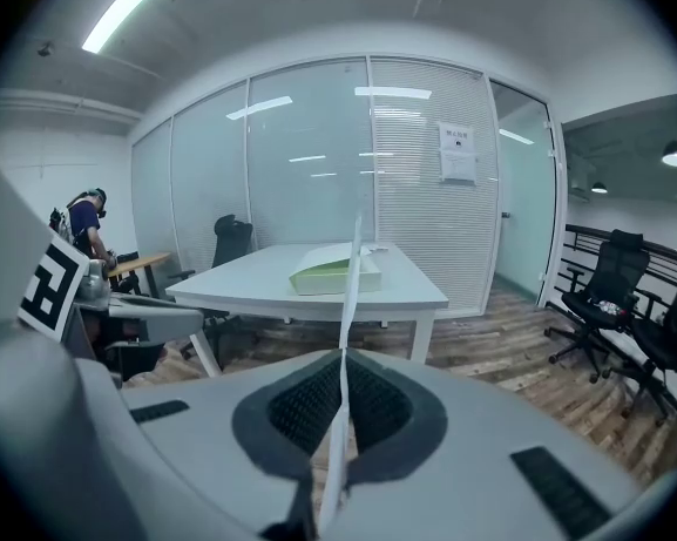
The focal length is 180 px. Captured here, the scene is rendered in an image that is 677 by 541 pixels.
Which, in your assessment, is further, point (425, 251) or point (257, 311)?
point (425, 251)

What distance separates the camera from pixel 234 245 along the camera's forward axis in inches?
52.88

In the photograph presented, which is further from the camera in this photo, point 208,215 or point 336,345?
point 208,215

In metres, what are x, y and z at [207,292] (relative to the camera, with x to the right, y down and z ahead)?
(-0.453, 0.080, 0.534)

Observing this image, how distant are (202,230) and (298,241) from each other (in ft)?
3.56

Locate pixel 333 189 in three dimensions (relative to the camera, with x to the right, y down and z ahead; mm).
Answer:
(-39, -635, 1310)

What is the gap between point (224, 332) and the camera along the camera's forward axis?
1318 mm

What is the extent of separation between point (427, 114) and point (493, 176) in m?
0.77

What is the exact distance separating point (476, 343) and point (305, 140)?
2.14m

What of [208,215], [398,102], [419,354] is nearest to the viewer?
[419,354]

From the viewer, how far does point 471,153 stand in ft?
3.53

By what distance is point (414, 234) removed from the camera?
135.0 cm

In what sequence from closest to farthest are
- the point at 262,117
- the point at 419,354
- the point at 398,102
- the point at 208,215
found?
the point at 419,354
the point at 398,102
the point at 262,117
the point at 208,215

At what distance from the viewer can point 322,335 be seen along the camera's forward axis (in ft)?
4.83

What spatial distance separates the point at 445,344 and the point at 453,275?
608mm

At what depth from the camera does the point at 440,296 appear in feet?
1.43

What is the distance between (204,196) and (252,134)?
0.77 metres

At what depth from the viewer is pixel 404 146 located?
1.15 metres

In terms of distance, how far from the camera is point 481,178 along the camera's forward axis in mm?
1132

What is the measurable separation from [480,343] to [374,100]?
213.1 centimetres

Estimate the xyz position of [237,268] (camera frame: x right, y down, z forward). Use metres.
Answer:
(-0.502, -0.009, 0.817)

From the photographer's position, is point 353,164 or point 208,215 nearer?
point 353,164

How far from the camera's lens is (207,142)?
1.27 meters
